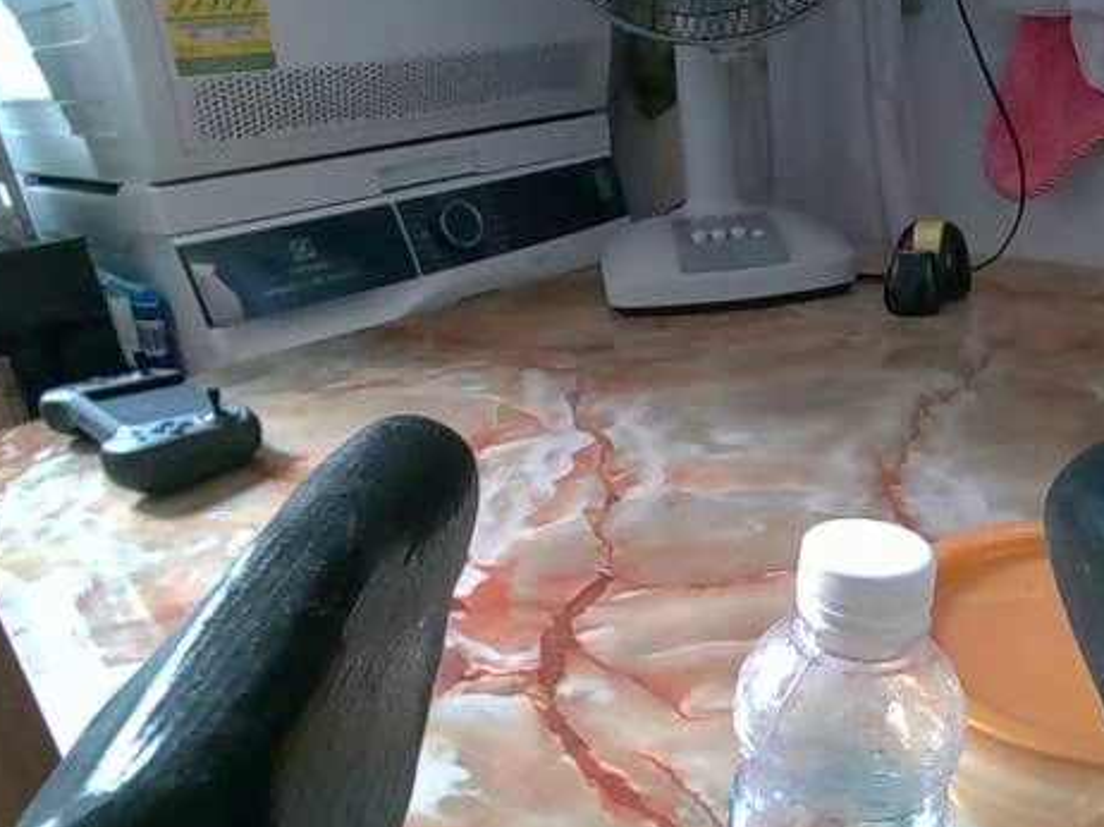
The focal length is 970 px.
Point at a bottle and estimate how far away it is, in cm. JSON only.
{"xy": [842, 792], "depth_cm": 20.1}
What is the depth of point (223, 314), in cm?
92.0
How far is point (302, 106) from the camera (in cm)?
93.9
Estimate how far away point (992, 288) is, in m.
0.852
